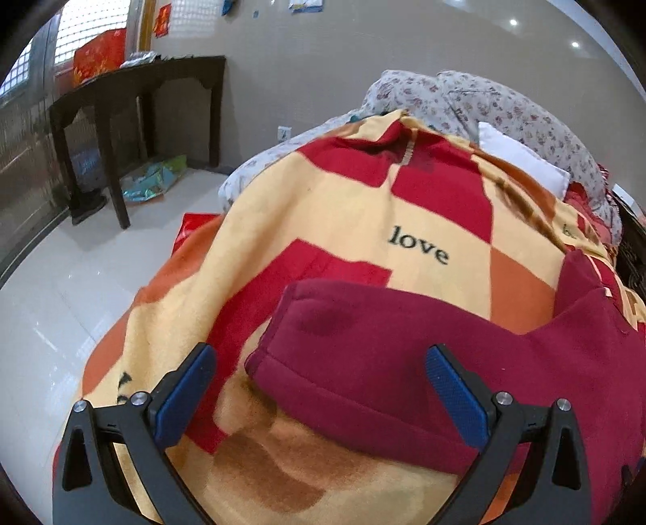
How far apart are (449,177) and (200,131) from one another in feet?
5.43

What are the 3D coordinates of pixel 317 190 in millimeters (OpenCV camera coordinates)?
(-4, -81, 241)

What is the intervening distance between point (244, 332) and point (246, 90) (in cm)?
148.6

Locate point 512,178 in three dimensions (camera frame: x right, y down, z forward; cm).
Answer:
(37.9, -18.4, 35.6)

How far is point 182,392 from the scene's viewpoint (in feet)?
0.23

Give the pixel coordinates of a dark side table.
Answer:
(149, 75)

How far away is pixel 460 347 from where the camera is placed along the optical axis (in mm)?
129

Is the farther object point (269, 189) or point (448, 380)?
point (269, 189)

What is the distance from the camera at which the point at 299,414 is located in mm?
98

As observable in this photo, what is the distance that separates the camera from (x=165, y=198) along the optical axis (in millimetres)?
1196

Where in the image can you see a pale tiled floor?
[61, 299]

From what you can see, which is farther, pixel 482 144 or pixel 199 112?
pixel 199 112

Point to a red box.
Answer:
[99,55]

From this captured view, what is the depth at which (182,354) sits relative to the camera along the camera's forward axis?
0.328 ft

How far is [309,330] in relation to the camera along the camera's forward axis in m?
0.12

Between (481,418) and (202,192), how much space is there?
1.52 m

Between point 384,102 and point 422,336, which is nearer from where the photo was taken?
point 422,336

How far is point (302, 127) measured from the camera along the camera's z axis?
3.777ft

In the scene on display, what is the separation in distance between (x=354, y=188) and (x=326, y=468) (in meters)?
0.23

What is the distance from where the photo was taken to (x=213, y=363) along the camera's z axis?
0.328 ft
